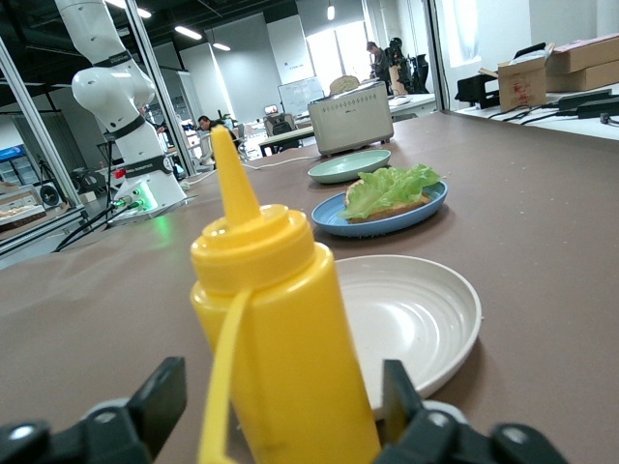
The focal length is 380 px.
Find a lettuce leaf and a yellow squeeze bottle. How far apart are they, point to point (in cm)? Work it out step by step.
Lettuce leaf: at (385, 188), depth ≈ 54.0 cm
Yellow squeeze bottle: at (297, 391), depth ≈ 10.8 cm
Difference across the image ≈ 15.7 cm
Depth difference = 54.0 - 10.8 = 43.2 cm
Distance = √(difference across the image² + depth difference²) = √(15.7² + 43.2²) = 46.0 cm
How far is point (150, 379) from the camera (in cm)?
13.1
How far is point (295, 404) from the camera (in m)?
0.109
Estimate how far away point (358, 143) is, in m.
1.222
